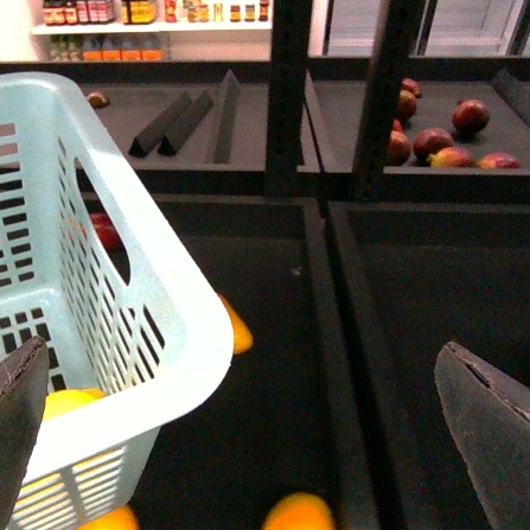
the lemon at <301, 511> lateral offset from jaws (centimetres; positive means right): 8
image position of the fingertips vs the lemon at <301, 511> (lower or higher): higher
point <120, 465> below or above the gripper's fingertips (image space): below
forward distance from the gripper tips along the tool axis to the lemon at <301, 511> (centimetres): 16
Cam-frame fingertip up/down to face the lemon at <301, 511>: down
